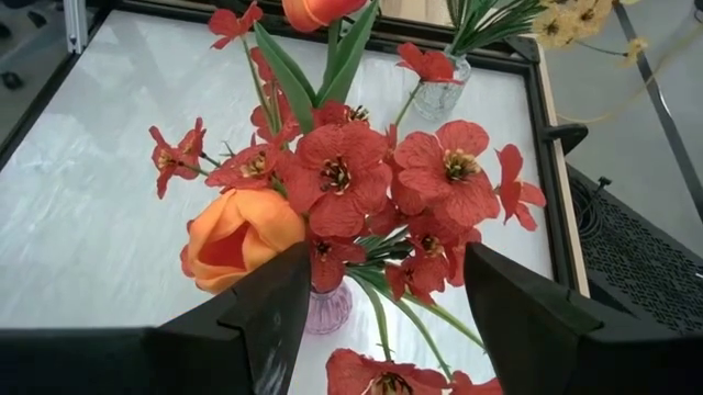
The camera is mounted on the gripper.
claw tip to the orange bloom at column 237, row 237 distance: 5 cm
